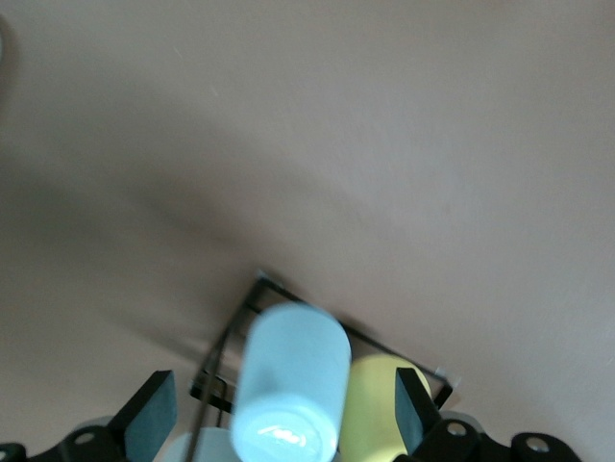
What's the distance to the spot at [289, 332] from the camera position, in cm? No need to be exact. Spell it out.
twenty-five centimetres
How far is the spot at [396, 64] located from the spot at [430, 417], in cm? No need to be exact. Spell it out.
twenty-eight centimetres
Of the spot at [414, 40] and the spot at [430, 417], which sits deeper in the scene?
the spot at [414, 40]
Which of these is closer to the viewer: the spot at [522, 323] or the spot at [142, 141]?
the spot at [142, 141]
Estimate the distance between the camera and the spot at [396, 64]. Measure in cm. No need to be exact. Spell it out.
thirty-one centimetres
Estimate depth: the spot at [372, 243]. Measure in cm. No need to be exact. Spell it out.
thirty-four centimetres
If you stretched a string from the spot at [522, 323] straight to the spot at [142, 141], how long would it be, in cm? No need to be exact. Spell it out.
forty centimetres
